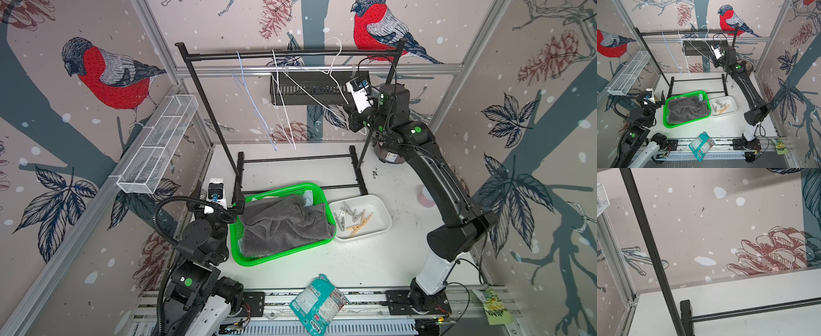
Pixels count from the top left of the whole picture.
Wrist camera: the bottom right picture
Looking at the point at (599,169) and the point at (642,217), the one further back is the point at (599,169).
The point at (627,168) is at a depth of 30.6 centimetres.
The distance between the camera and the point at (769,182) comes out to 63.3 centimetres.
